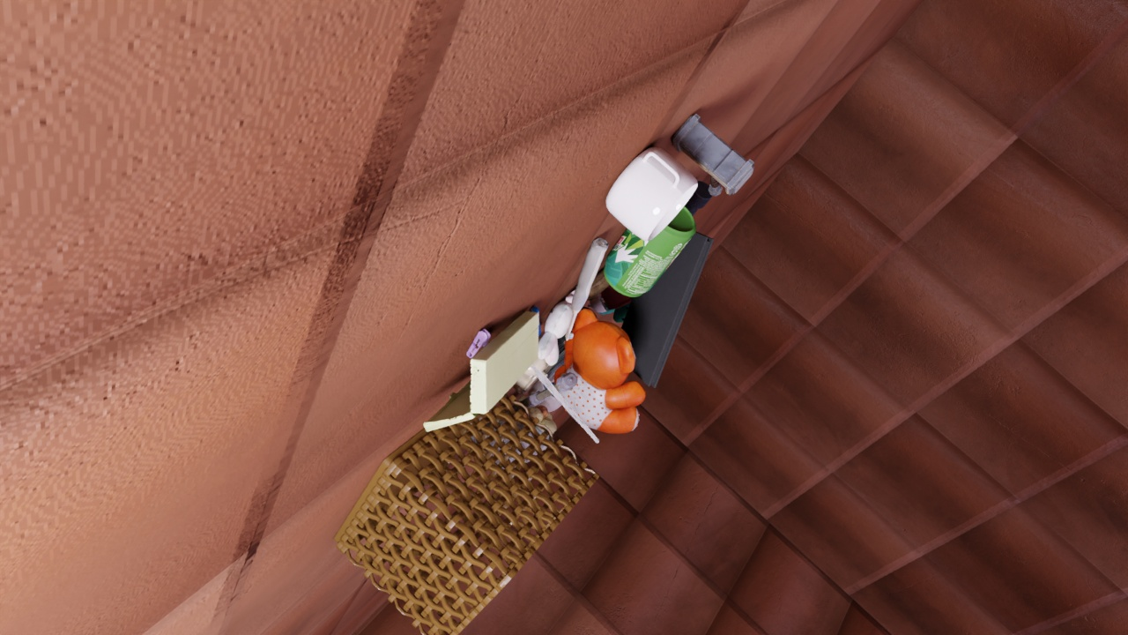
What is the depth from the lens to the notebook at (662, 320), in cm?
123.5
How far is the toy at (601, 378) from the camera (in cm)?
121.1
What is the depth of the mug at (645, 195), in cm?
91.6
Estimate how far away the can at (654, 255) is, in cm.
119.3
